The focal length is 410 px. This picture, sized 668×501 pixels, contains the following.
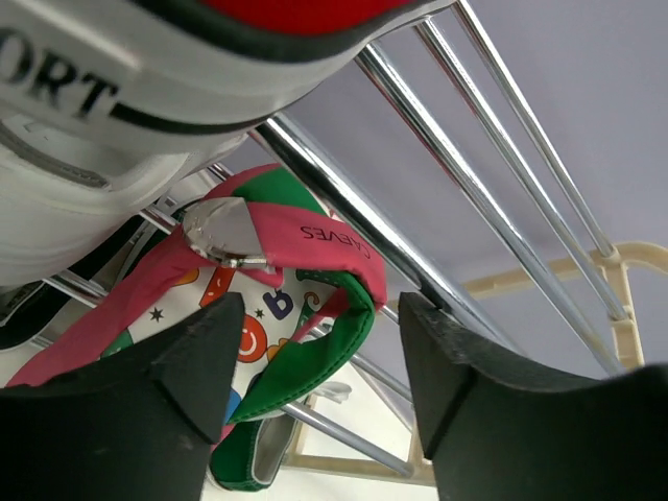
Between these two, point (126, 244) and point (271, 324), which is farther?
point (126, 244)

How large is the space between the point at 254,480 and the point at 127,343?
8.24 inches

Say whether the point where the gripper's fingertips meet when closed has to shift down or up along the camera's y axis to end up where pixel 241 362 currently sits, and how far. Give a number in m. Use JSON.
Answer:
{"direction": "down", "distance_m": 0.037}

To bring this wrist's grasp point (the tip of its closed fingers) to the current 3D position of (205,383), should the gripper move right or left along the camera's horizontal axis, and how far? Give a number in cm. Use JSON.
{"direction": "left", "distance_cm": 2.9}

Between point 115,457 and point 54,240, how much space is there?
118mm

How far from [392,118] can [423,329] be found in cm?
27.5

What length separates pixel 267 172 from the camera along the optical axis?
239 mm

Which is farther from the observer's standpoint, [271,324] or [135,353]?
[271,324]

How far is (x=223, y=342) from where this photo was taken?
0.125 m

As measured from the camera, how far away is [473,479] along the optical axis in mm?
76

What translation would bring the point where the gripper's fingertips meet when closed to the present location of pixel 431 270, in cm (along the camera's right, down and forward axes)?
(3.6, -1.2, -2.1)

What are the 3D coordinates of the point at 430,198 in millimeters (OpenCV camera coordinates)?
(88, -54, 386)

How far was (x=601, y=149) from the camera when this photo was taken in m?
0.301

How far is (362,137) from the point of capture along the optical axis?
1.206 ft

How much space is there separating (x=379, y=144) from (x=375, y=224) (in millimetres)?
273

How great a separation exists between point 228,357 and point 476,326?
0.281 feet

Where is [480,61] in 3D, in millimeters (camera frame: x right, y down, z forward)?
(106, -144, 298)

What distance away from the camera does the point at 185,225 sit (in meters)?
0.184

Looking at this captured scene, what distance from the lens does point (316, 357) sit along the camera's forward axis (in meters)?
0.216

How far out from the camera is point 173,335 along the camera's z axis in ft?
0.330

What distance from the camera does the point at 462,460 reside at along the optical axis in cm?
8.0

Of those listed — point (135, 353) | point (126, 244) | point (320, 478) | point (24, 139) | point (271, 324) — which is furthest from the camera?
point (320, 478)

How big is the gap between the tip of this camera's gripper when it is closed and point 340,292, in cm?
10.9

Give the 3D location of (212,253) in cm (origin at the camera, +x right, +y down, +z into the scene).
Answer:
(-5.4, -0.1, 17.7)

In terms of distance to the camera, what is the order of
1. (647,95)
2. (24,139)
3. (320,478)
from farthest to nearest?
1. (320,478)
2. (647,95)
3. (24,139)

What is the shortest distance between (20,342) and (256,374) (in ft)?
0.622

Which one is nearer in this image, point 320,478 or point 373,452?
point 373,452
